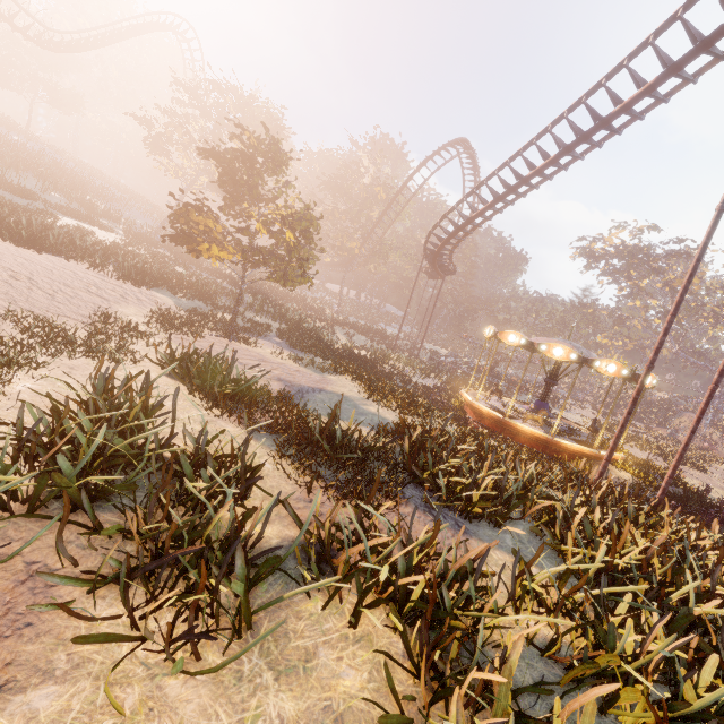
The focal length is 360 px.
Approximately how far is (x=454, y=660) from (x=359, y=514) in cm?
184

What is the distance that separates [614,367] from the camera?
47.5 ft

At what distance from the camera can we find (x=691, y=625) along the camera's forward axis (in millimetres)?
5207

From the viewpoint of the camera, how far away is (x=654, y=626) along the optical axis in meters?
3.79

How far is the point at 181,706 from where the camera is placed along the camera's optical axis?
2688 millimetres

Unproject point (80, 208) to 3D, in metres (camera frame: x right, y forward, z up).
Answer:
(-20.86, 26.86, 11.37)

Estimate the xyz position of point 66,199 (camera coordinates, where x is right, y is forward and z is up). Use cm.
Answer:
(-2189, 2678, 1201)

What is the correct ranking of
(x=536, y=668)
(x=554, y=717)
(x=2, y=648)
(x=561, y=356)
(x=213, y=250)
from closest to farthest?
(x=2, y=648) < (x=554, y=717) < (x=536, y=668) < (x=213, y=250) < (x=561, y=356)

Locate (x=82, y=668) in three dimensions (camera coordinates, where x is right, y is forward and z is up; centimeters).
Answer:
(-210, 272, -230)

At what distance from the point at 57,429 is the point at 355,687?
172 inches

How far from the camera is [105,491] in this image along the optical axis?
406 centimetres

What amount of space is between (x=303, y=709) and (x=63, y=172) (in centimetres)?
4202

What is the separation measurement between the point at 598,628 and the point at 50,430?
7116 millimetres

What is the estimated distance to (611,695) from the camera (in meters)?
3.88

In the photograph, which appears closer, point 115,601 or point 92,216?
point 115,601

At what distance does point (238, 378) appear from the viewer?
9133mm

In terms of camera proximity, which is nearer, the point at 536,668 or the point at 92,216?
the point at 536,668

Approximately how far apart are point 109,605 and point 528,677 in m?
4.23

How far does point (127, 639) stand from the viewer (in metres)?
2.89

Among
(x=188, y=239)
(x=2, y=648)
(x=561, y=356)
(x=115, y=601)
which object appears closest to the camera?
(x=2, y=648)

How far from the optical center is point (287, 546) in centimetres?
460

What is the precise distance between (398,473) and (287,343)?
11824 mm

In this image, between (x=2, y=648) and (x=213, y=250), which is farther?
(x=213, y=250)
